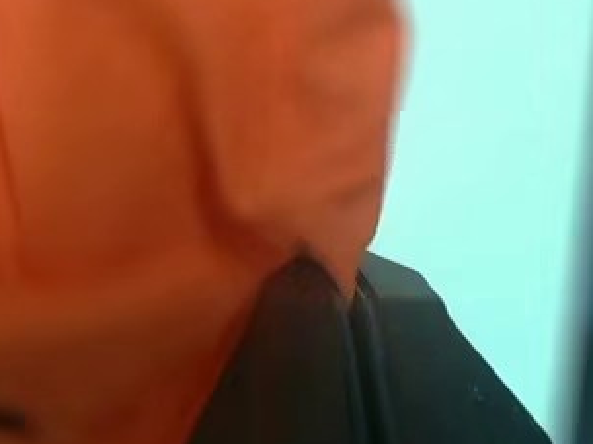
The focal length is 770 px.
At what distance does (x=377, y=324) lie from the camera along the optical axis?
0.076 m

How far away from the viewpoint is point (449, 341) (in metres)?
0.074

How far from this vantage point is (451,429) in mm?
65

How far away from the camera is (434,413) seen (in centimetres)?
6.6

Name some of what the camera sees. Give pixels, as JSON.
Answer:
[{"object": "fabric", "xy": [41, 86]}]

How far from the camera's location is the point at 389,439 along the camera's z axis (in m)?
0.065

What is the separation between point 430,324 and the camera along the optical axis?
0.076 meters
